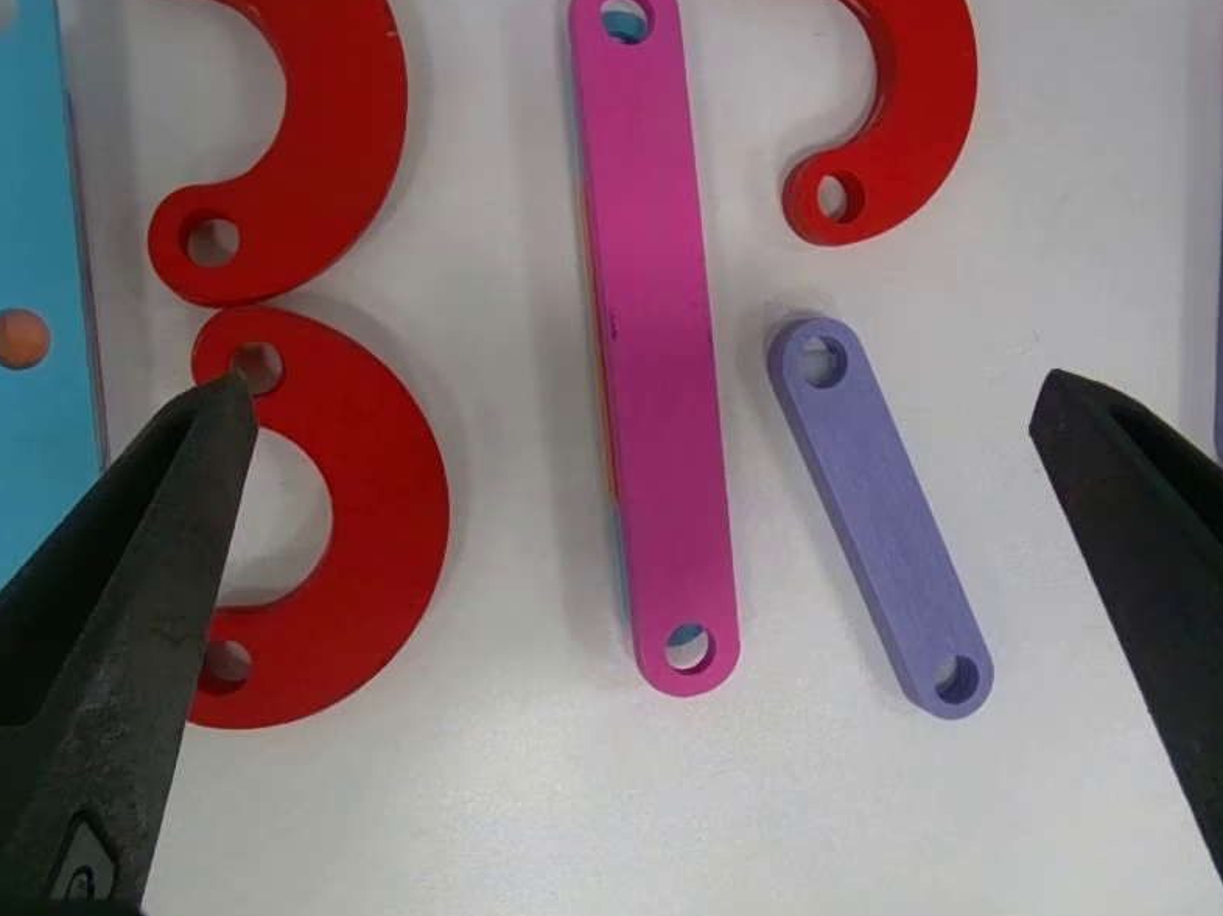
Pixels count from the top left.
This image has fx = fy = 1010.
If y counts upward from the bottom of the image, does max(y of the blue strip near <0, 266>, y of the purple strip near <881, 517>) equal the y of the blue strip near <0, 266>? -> Yes
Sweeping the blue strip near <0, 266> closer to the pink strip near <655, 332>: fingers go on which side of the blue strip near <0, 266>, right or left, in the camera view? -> Left
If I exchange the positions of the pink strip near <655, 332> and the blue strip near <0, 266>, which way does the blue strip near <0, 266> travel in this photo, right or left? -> Right
